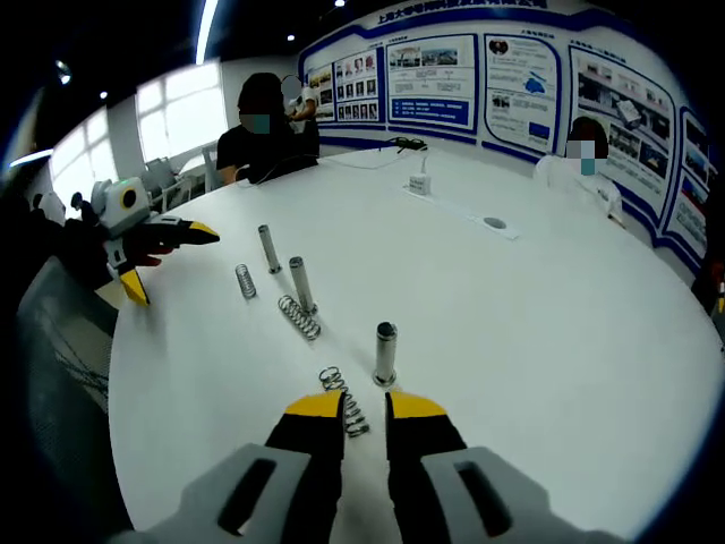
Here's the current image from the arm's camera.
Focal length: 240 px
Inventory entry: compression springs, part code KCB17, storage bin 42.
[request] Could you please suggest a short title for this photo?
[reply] Robot gripper over springs and pins
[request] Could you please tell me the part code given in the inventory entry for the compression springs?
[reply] The part code given for the compression springs is KCB17.
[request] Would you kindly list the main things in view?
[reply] There are metal springs, metal pins, a power strip with a white plug or adapter, yellow-tipped grippers, a white table, people and wall posters.
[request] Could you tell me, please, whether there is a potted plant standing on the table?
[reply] No, there isn't.
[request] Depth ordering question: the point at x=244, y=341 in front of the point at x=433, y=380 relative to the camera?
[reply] No.
